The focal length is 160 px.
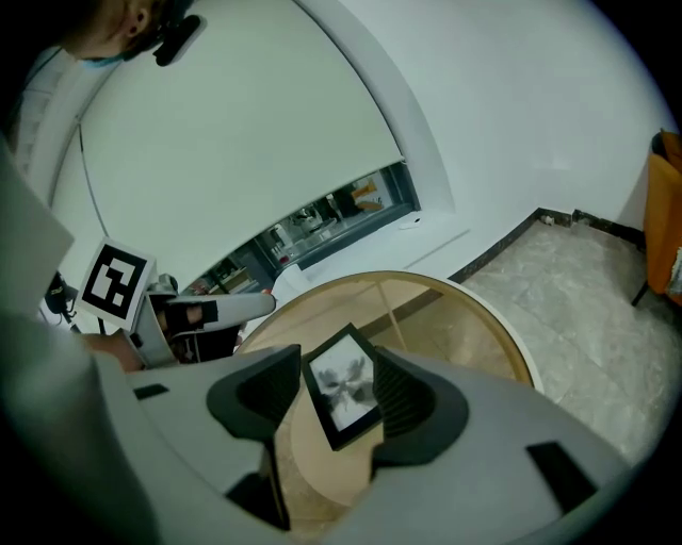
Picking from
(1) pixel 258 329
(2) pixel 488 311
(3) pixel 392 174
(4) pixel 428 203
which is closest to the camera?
(2) pixel 488 311

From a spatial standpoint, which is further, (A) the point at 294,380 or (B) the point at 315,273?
(B) the point at 315,273

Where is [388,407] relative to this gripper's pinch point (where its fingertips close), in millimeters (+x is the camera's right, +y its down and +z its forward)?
(38, 36, -22)

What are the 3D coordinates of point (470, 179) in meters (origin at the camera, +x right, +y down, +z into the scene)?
(0.550, -0.386, 0.520)

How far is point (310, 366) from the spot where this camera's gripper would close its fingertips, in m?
0.163

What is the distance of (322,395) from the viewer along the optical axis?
0.182 meters

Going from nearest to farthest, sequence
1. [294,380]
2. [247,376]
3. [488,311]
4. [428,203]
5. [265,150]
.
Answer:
[247,376] < [294,380] < [488,311] < [265,150] < [428,203]

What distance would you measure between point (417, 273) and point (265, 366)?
313mm

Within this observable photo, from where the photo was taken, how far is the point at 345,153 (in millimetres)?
592

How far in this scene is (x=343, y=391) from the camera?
17.7 cm

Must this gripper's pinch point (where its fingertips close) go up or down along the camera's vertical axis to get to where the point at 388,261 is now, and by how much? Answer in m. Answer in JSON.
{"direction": "up", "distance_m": 0.087}

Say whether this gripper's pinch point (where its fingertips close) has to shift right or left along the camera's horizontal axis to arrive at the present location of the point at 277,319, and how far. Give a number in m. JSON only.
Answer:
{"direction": "left", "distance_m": 0.183}

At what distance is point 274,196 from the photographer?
60.8cm

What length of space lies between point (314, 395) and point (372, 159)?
0.804 meters

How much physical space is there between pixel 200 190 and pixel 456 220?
111.5cm

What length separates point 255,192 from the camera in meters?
0.586

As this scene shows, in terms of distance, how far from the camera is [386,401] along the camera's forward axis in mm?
86

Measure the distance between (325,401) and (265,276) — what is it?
0.725 meters

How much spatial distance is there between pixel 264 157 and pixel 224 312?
0.680 metres

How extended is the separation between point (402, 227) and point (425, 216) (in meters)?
0.137

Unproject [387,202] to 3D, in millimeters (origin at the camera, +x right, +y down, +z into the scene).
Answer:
(320, -464, 1036)

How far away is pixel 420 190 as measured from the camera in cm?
70.2

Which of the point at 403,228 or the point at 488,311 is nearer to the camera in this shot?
the point at 488,311

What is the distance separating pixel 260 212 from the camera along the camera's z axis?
0.621 m

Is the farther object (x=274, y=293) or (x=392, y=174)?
(x=392, y=174)

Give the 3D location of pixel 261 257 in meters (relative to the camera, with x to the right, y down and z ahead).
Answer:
(-0.420, -0.070, 0.806)

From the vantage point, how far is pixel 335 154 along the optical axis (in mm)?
587
